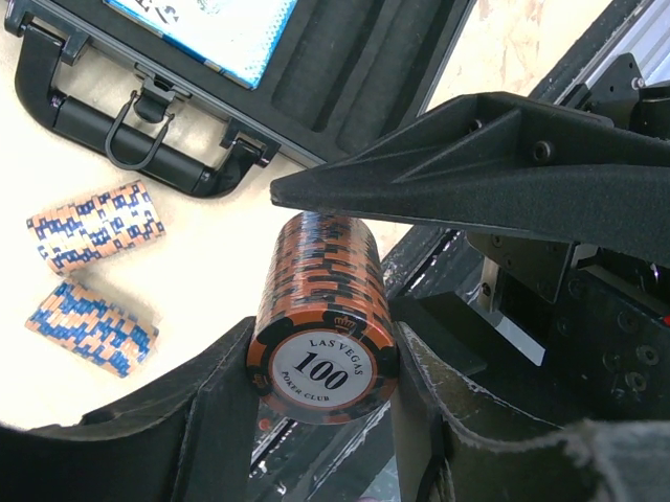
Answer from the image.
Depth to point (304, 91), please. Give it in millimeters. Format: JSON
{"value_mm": 321}
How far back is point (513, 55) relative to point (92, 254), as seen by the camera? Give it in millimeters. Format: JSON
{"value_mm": 157}
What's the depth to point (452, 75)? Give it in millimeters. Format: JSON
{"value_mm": 409}
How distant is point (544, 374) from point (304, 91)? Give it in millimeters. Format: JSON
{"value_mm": 249}
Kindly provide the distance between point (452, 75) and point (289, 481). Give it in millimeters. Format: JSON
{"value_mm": 394}
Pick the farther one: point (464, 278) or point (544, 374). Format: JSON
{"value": "point (464, 278)"}
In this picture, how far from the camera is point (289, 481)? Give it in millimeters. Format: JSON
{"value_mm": 399}
